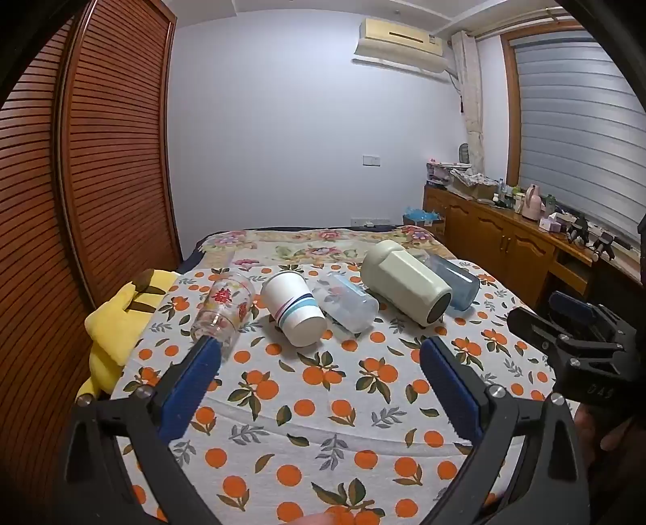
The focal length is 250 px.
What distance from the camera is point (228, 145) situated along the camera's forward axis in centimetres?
187.8

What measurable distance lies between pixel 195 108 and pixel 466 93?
2.49 metres

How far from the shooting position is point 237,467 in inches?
6.11

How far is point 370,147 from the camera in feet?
6.82

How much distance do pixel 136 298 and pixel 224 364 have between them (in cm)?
43.3

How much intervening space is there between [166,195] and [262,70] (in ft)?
4.84

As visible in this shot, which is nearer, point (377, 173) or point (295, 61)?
point (295, 61)

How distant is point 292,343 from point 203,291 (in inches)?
8.49

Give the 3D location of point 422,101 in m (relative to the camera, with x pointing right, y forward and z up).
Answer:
(1.009, 1.907, 1.661)

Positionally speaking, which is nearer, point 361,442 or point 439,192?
point 361,442

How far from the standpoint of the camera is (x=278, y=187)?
212.3cm

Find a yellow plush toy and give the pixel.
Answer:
(108, 323)

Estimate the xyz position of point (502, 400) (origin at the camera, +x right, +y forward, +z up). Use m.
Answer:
(0.057, 0.054, -0.042)

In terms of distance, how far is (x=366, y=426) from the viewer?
0.20 meters

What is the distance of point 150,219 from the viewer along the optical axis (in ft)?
3.02

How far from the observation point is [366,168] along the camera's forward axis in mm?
2170

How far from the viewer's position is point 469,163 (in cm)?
198.7

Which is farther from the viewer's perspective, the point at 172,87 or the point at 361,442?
the point at 172,87
